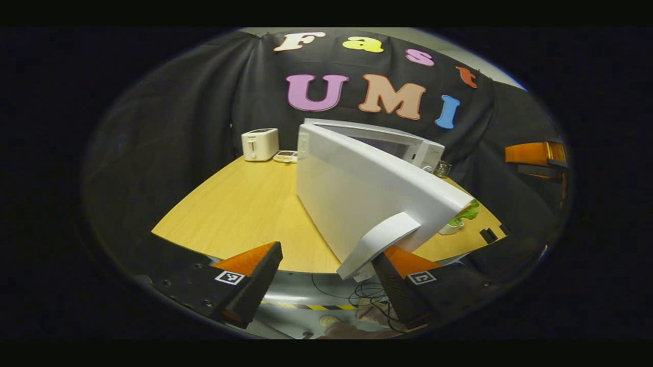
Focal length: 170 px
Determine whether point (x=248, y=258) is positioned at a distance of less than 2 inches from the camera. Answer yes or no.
no
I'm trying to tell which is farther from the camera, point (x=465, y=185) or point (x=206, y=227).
Point (x=465, y=185) is further.
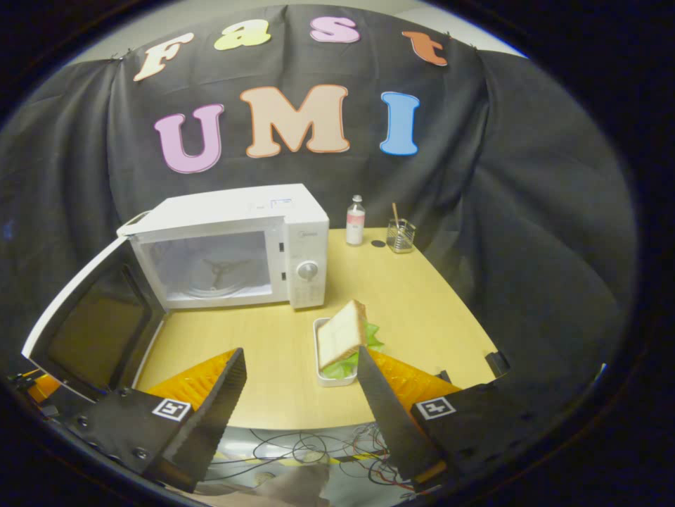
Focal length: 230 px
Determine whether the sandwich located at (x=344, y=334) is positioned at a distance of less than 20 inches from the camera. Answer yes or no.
yes
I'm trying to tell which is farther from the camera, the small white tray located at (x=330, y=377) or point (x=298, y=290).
Point (x=298, y=290) is further.
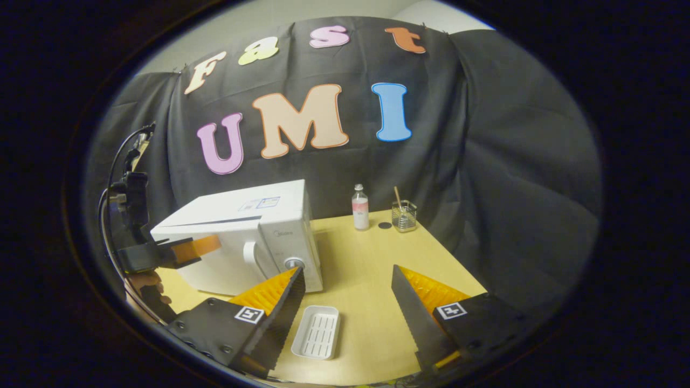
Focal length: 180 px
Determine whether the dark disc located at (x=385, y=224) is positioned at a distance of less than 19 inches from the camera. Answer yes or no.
no
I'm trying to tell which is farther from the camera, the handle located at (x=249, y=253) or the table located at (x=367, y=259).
The table is further.
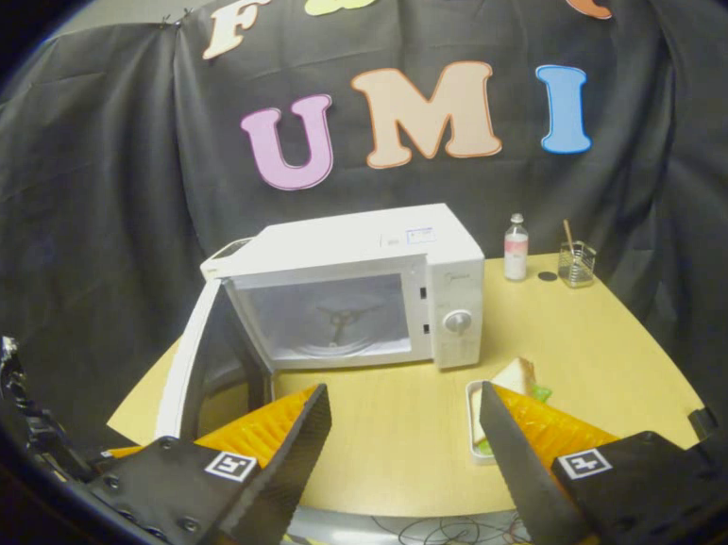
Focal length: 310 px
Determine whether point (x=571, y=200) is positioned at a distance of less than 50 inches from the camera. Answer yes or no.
yes
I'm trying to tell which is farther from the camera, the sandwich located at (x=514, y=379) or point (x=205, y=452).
The sandwich located at (x=514, y=379) is further.
